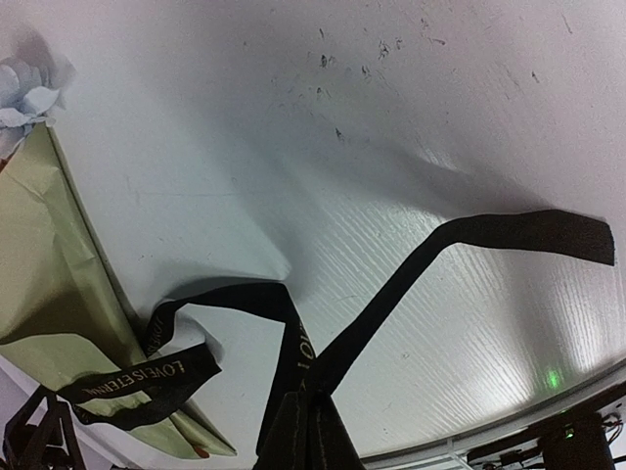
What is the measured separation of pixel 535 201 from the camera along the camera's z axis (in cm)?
14.1

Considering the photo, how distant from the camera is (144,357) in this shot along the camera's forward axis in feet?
0.807

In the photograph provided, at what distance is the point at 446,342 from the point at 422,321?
0.087 feet

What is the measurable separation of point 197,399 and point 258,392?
0.278 feet

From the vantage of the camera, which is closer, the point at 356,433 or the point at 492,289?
the point at 492,289

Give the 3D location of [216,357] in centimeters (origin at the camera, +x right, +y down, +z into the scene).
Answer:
(-7.2, 9.8, 25.4)

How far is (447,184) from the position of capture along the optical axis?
0.148m

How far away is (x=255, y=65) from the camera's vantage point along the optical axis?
13.9cm

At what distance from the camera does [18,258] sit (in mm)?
177

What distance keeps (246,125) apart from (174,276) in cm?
11.8

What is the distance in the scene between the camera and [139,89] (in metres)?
0.154

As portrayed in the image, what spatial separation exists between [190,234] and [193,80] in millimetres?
90

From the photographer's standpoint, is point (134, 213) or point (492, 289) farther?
point (134, 213)

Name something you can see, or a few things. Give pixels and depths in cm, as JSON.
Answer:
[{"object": "ribbon", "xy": [391, 294], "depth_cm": 18.0}, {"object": "paper", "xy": [54, 284], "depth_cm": 20.0}]

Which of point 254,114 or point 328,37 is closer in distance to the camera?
point 328,37

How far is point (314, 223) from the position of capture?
17.4 cm

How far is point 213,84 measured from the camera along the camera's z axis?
5.78 inches

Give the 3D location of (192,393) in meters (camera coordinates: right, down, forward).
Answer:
(-0.104, 0.143, 0.273)
